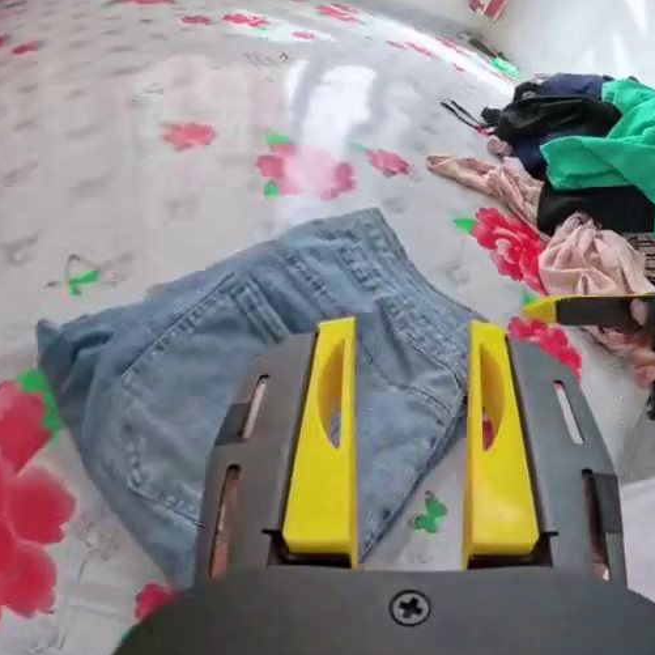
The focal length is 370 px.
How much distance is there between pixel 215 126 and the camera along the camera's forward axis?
63.8 cm

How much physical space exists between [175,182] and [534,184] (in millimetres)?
786

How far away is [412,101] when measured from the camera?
100.2 centimetres

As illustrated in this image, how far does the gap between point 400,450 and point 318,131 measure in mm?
654

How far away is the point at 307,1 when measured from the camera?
150.9cm

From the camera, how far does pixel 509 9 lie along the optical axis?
2.079m

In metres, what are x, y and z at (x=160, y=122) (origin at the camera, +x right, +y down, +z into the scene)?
(-0.331, -0.370, 0.606)

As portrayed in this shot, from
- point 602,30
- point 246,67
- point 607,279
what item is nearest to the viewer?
point 607,279

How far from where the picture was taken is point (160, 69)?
72.6cm

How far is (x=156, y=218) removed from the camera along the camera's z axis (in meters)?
0.478

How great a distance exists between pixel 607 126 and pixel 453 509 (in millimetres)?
1023

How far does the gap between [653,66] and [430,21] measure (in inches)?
68.04

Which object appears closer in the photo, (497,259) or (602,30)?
(497,259)

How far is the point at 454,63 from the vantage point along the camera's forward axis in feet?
5.287

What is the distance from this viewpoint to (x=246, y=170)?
0.583m

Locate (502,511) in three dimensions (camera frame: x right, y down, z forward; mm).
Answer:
(33, 37, 61)

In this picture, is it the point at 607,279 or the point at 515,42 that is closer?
the point at 607,279

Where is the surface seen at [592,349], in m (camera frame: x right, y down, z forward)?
(0.501, 0.046, 0.578)

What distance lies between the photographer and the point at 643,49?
1524 mm

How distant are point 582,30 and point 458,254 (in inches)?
117.69

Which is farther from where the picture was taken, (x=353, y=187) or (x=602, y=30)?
(x=602, y=30)

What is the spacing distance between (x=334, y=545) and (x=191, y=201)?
539 millimetres

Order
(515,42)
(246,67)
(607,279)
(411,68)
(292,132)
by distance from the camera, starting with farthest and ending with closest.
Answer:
1. (515,42)
2. (411,68)
3. (246,67)
4. (292,132)
5. (607,279)
